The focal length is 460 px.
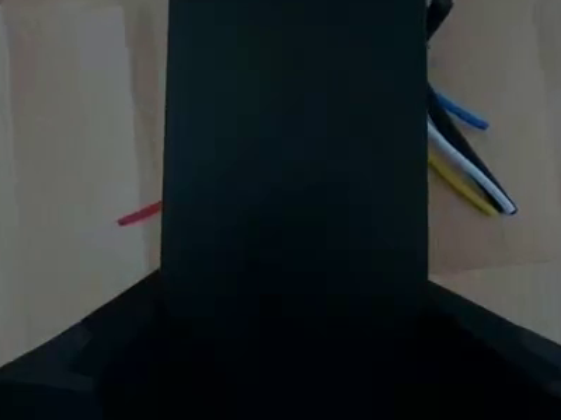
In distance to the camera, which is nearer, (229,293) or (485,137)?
(229,293)

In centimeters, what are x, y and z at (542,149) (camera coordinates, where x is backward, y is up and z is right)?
(-15.4, 2.0, 8.4)

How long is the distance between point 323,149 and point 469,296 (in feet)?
0.308

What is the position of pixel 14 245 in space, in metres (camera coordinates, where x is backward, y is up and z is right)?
(-0.156, -0.013, -0.096)

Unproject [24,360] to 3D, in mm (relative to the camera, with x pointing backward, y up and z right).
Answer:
(-62, -22, -37)

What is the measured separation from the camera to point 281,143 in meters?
0.082

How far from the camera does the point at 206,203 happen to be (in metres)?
0.081

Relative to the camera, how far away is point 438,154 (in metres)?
0.154

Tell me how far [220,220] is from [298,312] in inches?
0.83

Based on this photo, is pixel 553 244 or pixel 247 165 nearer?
pixel 247 165

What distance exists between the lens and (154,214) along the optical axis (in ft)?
0.510

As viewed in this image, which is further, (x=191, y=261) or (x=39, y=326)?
(x=39, y=326)

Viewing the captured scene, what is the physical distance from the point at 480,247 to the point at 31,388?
140 millimetres

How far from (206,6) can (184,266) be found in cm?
4.9

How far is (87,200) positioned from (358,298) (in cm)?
11.3

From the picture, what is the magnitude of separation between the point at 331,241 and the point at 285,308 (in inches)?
0.56

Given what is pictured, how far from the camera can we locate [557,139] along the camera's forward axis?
0.154 m

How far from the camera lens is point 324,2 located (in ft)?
0.282

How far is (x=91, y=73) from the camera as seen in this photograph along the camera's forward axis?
0.527ft

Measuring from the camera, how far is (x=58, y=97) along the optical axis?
0.526ft

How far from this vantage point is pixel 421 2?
0.291 ft
